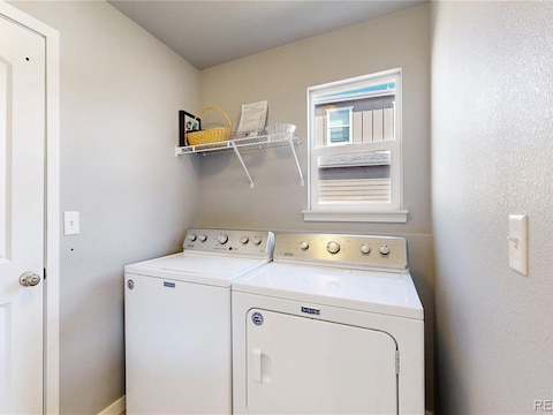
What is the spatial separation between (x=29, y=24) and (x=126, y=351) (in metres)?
1.73

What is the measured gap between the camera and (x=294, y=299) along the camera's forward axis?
1203mm

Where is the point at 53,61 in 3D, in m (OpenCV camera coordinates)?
(-1.09, -0.71, 1.21)

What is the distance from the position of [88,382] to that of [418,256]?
6.68 ft

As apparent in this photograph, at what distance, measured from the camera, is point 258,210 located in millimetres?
2179

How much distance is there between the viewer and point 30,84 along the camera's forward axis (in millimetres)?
1114

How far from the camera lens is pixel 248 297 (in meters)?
1.26

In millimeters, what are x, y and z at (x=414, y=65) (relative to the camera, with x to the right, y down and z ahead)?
(827, -878, 1841)

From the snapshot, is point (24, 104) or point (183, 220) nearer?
point (24, 104)

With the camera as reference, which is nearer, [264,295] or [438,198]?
[264,295]

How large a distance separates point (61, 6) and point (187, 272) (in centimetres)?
150

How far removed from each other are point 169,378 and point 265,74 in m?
2.13

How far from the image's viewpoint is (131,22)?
1.65m

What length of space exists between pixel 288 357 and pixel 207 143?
1491 millimetres

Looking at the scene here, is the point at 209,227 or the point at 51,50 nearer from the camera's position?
the point at 51,50

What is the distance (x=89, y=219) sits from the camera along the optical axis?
1.38 metres

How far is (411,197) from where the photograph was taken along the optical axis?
1.87 m

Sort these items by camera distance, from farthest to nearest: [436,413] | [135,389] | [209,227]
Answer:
1. [209,227]
2. [436,413]
3. [135,389]

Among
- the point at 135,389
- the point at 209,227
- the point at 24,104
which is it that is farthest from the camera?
the point at 209,227

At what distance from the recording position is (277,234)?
198 cm

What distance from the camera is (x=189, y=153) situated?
7.24ft

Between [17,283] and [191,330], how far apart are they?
0.81m

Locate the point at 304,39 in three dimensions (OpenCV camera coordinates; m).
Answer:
(0.18, -1.21, 2.05)
